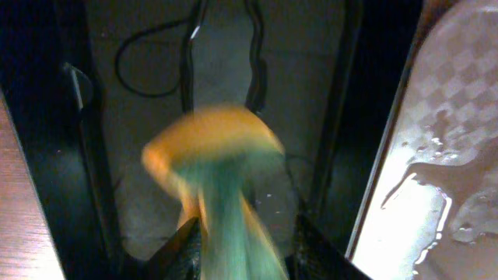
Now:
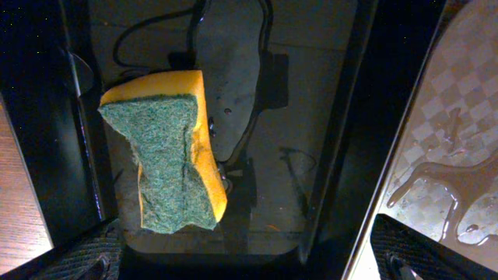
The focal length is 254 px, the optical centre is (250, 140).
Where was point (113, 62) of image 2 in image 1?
[113, 77]
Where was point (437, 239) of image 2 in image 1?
[431, 239]
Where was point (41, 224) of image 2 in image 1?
[45, 233]
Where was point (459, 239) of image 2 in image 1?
[454, 238]
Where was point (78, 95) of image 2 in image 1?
[81, 108]
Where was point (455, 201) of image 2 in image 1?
[447, 201]
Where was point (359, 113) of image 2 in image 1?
[350, 117]
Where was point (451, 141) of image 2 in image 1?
[440, 142]
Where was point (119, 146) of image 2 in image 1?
[120, 155]
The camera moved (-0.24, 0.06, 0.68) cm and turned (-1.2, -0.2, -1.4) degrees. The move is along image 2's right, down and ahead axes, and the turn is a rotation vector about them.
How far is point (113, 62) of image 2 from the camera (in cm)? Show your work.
In image 1: (113, 77)
Lens distortion: small
With the camera's turn undone = (113, 77) rotated by (1.2, 0.2, 1.4) degrees = (115, 68)
Parallax in y = 68 - 62 = 6 px, too small to triangulate
Estimated depth ≈ 14.5 cm
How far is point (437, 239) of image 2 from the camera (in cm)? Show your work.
In image 1: (431, 239)
Lens distortion: small
With the camera's turn undone = (431, 239) rotated by (1.2, 0.2, 1.4) degrees = (428, 238)
Parallax in x = 428 - 437 = -9 px, too small to triangulate
Estimated depth ≈ 22.9 cm
